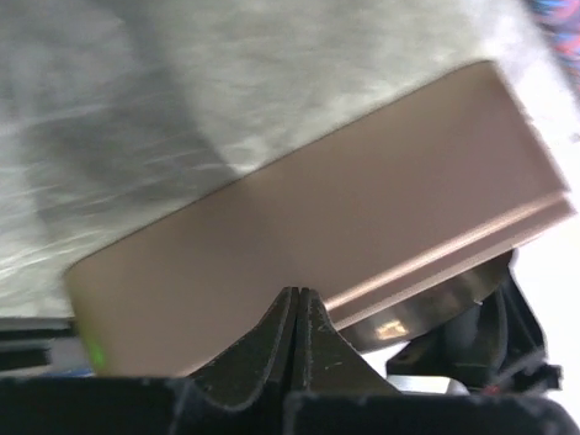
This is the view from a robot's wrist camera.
The scene depth at the spot at pixel x=35, y=210 is 0.13 m.
The distance from the camera to the spot at pixel x=113, y=243 is 0.17 m.
Measured from the camera, the spot at pixel x=144, y=74 is 0.10 m away.
The photo places the spot at pixel x=189, y=272 at a depth of 0.17 m.
The camera's distance to the spot at pixel x=573, y=133 comes out to 0.36 m.
In the real scene, the spot at pixel x=341, y=274 and the spot at pixel x=144, y=74 are separated by 0.09 m, point to point.
Of the spot at pixel x=43, y=216 and the spot at pixel x=341, y=274, nearest the camera position is the spot at pixel x=43, y=216.
The distance from the spot at pixel x=189, y=272 to the spot at pixel x=113, y=243 is 0.03 m.
